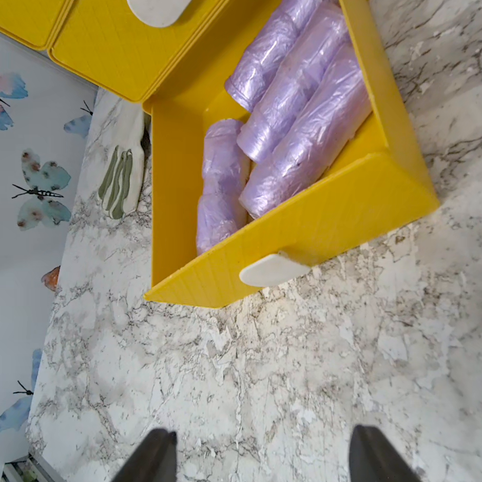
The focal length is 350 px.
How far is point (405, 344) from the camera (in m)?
0.179
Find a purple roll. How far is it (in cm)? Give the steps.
Location: (336, 111)
Edges: (294, 125), (337, 156)
Span in the image = sqrt((337 - 294)**2 + (156 - 125)**2) = 53 px
Physical span ~ 3.1 cm
Depth = focal length * physical span / span in the image = 350 * 3.1 / 53 = 20.5 cm
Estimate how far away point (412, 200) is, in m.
0.169
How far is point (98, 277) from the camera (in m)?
0.499
